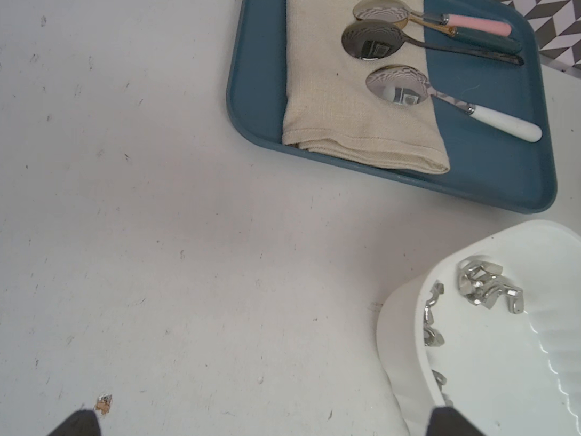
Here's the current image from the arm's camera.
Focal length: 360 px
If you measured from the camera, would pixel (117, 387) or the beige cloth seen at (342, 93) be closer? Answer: It looks like pixel (117, 387) is nearer.
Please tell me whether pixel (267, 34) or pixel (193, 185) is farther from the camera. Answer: Pixel (267, 34), I'd say.
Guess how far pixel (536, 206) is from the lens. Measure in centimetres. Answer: 37.3 centimeters, roughly.
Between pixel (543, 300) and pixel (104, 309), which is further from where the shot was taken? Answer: Pixel (543, 300) is further away.
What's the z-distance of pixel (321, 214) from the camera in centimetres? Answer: Pixel (321, 214) sits about 29.2 centimeters away.
